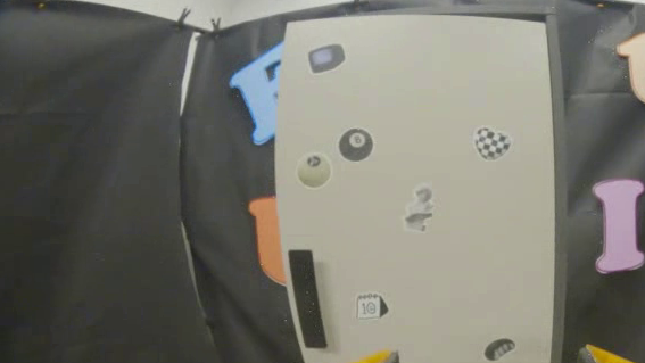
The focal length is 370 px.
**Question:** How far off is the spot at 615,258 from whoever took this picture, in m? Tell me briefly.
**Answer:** It's roughly 0.841 meters from the lens.

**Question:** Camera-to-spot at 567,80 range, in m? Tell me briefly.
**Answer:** Maybe 0.937 meters.

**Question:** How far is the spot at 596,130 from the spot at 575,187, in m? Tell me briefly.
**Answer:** About 0.219 meters, straight-line.

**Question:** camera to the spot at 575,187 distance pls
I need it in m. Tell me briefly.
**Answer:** The depth is 0.919 meters.

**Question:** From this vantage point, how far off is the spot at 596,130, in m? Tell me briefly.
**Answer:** The spot at 596,130 sits about 0.885 meters away.

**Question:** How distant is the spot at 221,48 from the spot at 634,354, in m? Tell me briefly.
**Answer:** Best guess: 2.006 meters.

